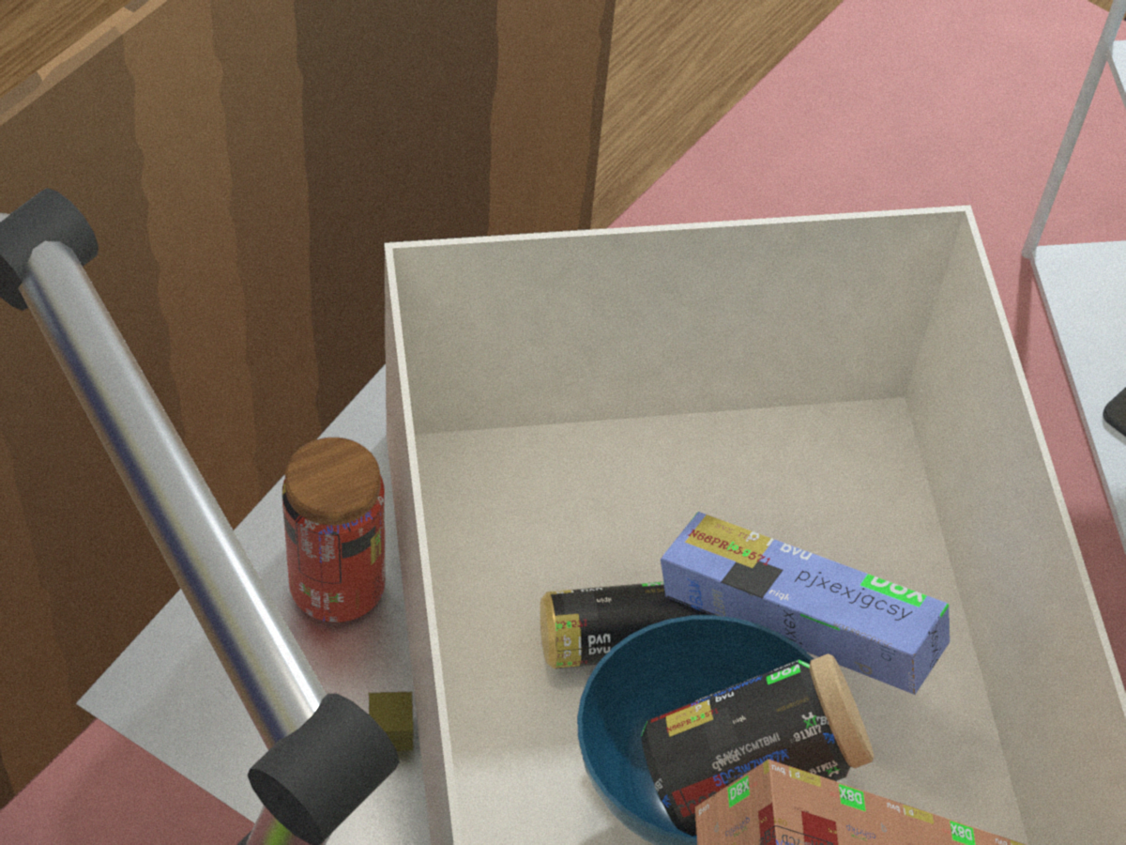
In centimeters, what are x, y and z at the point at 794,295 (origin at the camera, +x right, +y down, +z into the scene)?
(16.3, -9.0, 152.7)

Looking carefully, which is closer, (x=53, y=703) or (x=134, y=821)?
(x=134, y=821)

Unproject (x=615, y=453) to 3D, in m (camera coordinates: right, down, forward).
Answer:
(0.039, 0.023, 1.605)

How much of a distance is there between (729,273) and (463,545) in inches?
10.72

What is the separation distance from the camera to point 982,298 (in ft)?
4.766

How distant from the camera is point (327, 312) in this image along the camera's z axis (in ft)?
7.208

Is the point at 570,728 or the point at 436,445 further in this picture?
the point at 436,445

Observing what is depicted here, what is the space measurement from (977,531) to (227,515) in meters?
0.998

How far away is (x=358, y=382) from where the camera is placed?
2354 millimetres

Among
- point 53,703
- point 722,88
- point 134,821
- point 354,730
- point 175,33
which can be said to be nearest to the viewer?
point 354,730

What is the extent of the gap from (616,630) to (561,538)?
0.117 metres

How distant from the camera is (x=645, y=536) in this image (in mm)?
1565

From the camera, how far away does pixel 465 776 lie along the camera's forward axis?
4.747 ft

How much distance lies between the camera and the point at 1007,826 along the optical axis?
145.1cm

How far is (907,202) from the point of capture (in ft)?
5.811

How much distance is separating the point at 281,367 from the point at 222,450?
0.101m

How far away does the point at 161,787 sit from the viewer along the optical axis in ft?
4.701
